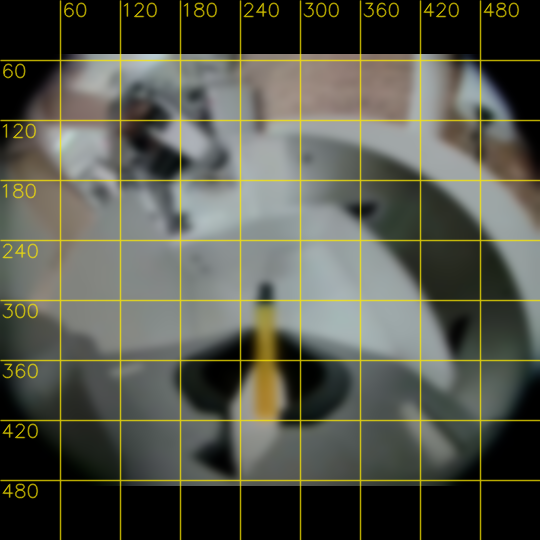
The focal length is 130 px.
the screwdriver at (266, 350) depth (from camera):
0.100 m
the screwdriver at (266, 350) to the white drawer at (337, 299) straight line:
0.143 m
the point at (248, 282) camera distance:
0.211 m
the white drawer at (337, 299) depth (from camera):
0.183 m
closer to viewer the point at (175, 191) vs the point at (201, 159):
the point at (201, 159)
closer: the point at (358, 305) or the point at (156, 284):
the point at (156, 284)
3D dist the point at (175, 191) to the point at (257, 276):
2.849 m
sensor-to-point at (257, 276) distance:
0.216 m
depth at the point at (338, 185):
0.186 m
